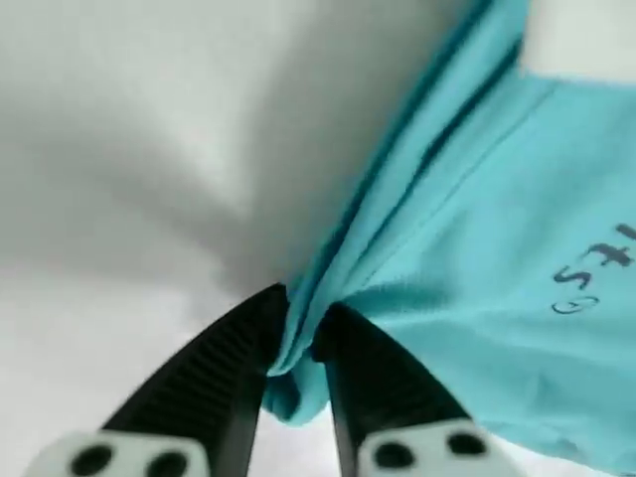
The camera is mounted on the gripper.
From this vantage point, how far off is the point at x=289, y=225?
12.0 centimetres
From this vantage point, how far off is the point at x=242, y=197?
11.0 centimetres
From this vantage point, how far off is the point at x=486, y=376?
16.2 centimetres
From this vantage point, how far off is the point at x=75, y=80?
9.3 centimetres
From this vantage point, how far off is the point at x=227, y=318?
11.3 centimetres
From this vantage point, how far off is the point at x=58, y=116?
9.8 centimetres
